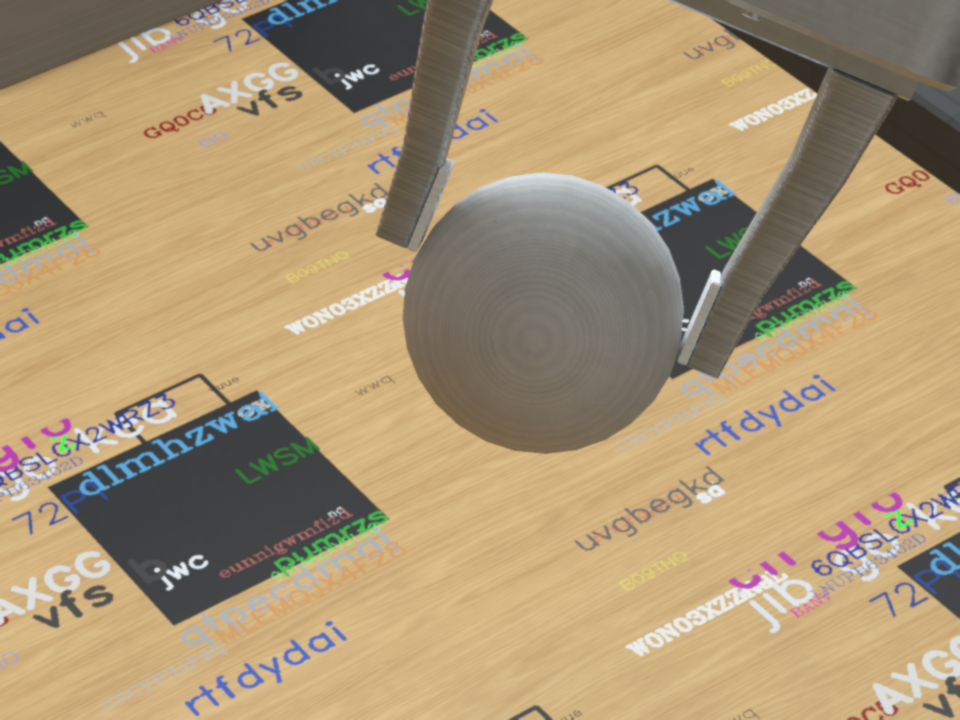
Input: Need to know how much deeper the spot at (133, 445) is than the ball at (543, 313). Answer in a sentence.
Output: How much farther the spot at (133, 445) is than the ball at (543, 313) from the camera: 1.41 m.
Input: Does the gap between the lens and the spot at (748, 18) exceed 1.2 m? Answer yes or no.
Output: no
Input: Give me the range from the camera to the spot at (771, 633). Answer in a sentence.
Output: The spot at (771, 633) has a depth from the camera of 1.98 m.
